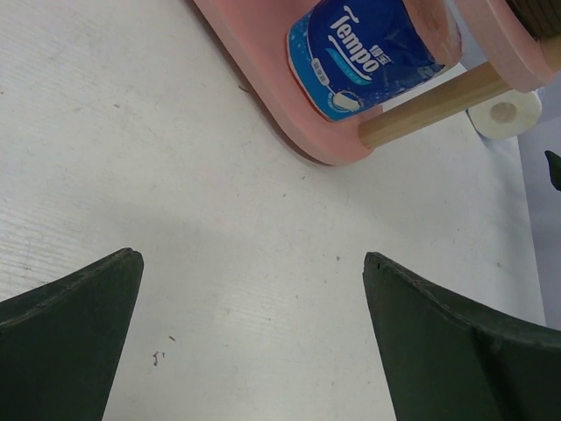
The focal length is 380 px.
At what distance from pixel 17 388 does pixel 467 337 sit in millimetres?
91

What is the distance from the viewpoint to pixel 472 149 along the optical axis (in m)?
0.675

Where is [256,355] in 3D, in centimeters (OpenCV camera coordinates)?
(-1.9, 11.2, 29.0)

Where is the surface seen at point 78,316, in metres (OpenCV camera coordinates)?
(-0.054, 0.028, 0.098)

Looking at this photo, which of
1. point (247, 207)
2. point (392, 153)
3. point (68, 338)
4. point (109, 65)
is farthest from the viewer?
point (392, 153)

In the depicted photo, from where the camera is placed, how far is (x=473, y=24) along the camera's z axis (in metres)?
0.232

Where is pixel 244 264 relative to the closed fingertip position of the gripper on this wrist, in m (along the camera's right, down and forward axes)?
(-0.017, 0.024, 0.154)

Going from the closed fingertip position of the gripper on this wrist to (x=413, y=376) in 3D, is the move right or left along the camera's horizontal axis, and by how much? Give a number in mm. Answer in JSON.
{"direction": "right", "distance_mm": 47}

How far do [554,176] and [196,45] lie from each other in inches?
24.17

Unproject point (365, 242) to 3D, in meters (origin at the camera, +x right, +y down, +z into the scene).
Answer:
(0.092, 0.035, 0.415)

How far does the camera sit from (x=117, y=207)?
24.7cm

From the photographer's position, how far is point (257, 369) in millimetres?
288

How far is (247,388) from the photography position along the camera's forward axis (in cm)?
27.9

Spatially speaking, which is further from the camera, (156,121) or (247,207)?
(247,207)

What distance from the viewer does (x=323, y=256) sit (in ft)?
1.199

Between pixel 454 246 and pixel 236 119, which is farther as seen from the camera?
pixel 454 246

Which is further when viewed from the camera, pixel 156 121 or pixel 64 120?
pixel 156 121

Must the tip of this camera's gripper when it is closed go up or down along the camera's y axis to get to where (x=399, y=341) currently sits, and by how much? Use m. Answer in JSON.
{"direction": "down", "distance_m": 0.019}

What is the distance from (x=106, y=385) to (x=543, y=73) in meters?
0.323

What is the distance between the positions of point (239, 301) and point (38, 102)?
19.3cm

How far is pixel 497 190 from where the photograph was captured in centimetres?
71.1

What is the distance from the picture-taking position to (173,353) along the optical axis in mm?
248

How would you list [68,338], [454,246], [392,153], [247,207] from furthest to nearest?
[454,246] > [392,153] > [247,207] > [68,338]

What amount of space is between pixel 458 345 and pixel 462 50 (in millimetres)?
324

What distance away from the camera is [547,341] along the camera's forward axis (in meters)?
0.066

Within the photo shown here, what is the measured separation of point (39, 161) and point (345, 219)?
282 mm

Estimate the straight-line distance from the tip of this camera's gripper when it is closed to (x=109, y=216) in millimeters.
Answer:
138
